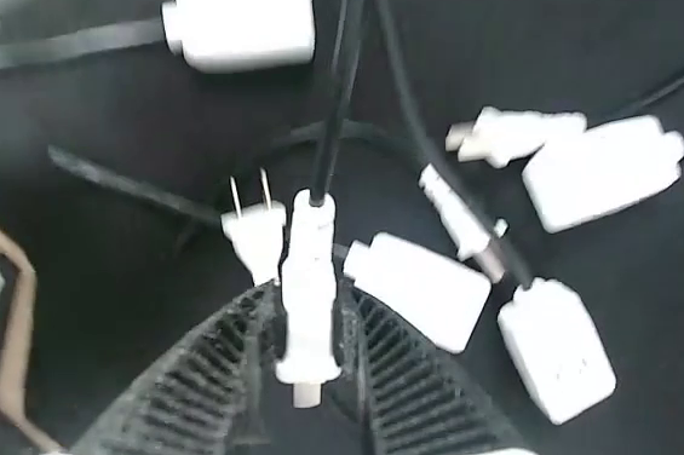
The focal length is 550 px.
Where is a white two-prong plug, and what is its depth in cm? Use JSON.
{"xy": [253, 228], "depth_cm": 21.9}
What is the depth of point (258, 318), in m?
0.116
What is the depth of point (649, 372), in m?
0.237
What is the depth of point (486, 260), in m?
0.225
